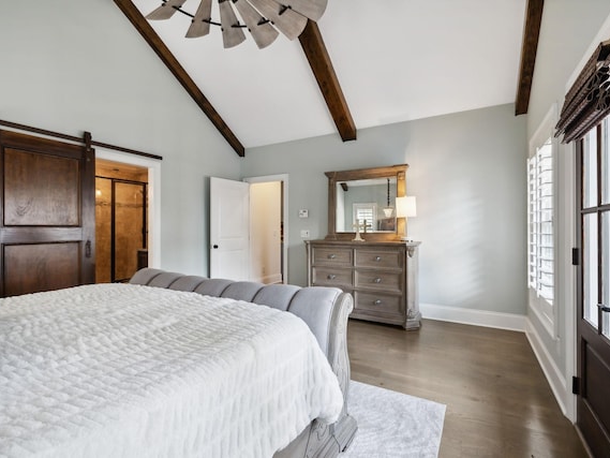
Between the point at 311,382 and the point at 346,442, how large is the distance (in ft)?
2.21

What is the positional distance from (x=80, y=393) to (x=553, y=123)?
3.04 m

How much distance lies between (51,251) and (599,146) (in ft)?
14.4

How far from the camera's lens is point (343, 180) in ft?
14.6

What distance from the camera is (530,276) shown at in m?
3.13

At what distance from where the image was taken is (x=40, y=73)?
117 inches

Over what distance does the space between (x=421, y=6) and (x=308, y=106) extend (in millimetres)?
1813

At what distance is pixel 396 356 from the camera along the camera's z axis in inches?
110

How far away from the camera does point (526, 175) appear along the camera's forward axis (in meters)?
3.39

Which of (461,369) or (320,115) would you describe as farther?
(320,115)

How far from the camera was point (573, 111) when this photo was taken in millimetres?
1544

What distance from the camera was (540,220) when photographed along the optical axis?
2658mm

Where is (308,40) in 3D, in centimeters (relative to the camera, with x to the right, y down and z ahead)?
(4, -210, 333)

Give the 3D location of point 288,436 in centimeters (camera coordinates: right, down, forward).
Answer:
(-6, 74, 108)

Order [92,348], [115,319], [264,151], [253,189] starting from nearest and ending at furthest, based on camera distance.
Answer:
[92,348] < [115,319] < [264,151] < [253,189]

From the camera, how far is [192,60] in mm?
4060

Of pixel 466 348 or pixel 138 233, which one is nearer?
pixel 466 348

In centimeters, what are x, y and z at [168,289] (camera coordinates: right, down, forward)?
(-92, 40, 203)

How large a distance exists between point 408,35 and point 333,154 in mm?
1837

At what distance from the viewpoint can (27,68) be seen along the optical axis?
2.90m

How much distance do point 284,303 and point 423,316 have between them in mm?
3016

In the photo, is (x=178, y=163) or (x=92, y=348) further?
(x=178, y=163)

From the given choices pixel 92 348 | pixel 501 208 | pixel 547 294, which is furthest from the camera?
pixel 501 208
